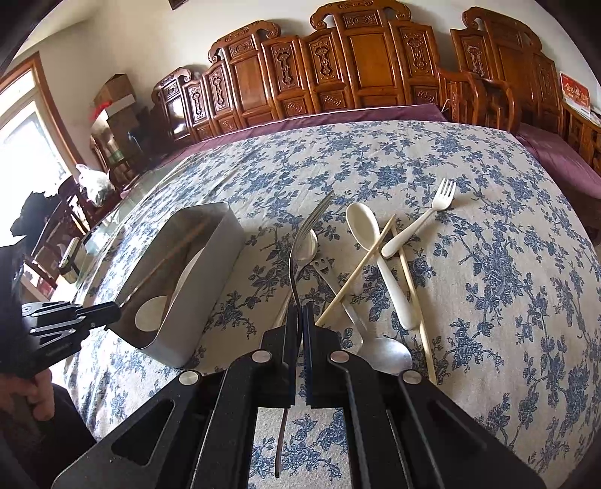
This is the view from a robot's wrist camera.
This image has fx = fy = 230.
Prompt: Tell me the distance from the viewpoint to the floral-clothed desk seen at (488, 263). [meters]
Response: 0.18 m

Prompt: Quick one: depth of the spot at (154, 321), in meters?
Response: 0.23 m

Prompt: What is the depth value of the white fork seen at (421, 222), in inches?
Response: 9 in

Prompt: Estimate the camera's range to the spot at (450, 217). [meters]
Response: 0.24 m

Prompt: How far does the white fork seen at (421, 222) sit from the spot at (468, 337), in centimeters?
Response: 14 cm

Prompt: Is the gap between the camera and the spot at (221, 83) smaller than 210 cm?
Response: yes

